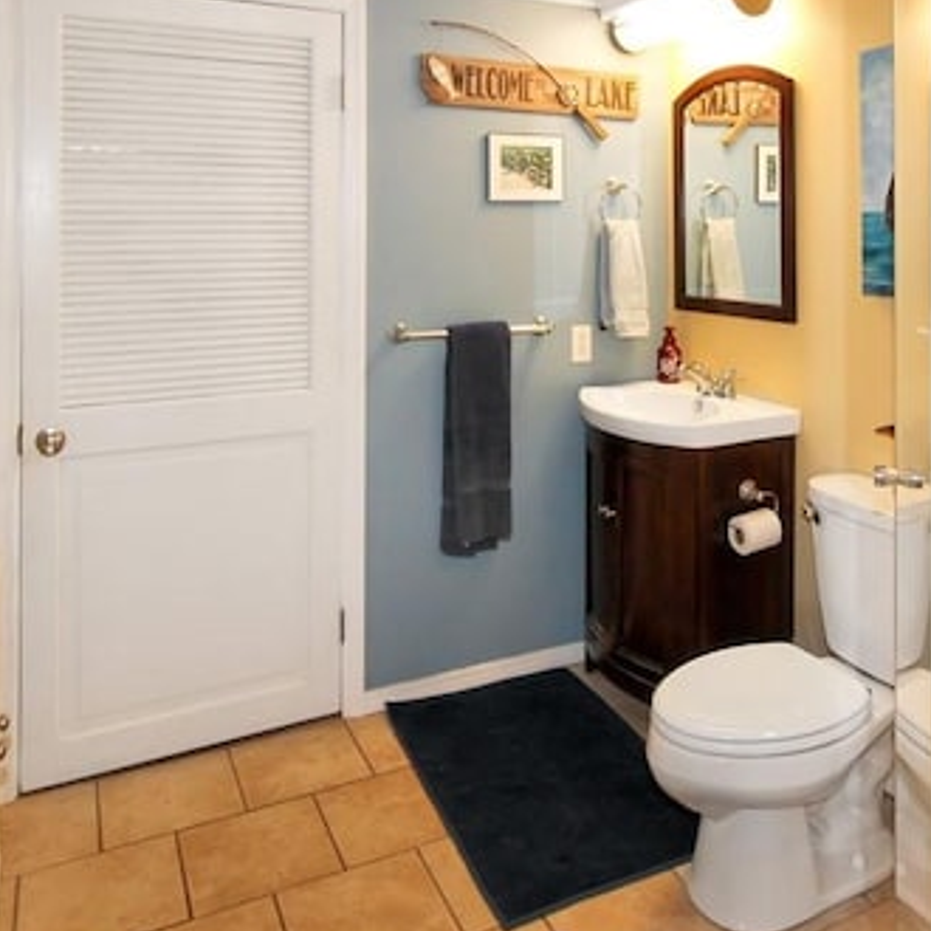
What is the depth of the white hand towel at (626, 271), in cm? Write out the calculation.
Opposite edges: (626, 217), (626, 339)
True span ≈ 39.7 cm
Span in pixels = 339 − 217 = 122 px
Focal length ≈ 970 px
Depth = focal length × true span / span in pixels = 970 × 39.7 / 122 = 315.6 cm
